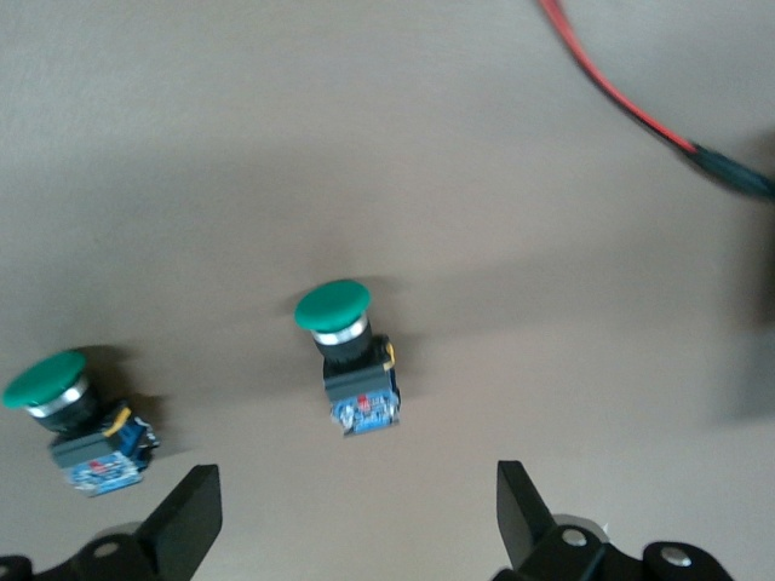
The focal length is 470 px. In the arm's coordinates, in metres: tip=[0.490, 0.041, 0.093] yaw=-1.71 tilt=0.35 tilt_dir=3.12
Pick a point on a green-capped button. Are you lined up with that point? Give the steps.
Green-capped button: at (334, 305)
Spot straight below the gripper: (363, 352)
Gap right in the image ~ -0.012 m
Gap up in the image ~ 0.026 m
Image right, in the arm's axes = (cos(yaw), sin(yaw)) = (cos(-1.71), sin(-1.71)) = (-0.139, -0.990)
Image up, in the arm's axes = (-sin(yaw), cos(yaw)) = (0.990, -0.139)
Move = gap right * image right + gap up * image up = -0.012 * (-0.139, -0.990) + 0.026 * (0.990, -0.139) = (0.027, 0.008) m
Target = tip + move = (0.490, 0.041) + (0.027, 0.008) = (0.517, 0.049) m
Distance to move = sqrt(0.027**2 + 0.008**2) = 0.028 m
Lined up (within 0.02 m)? 0.028 >= 0.02, so no
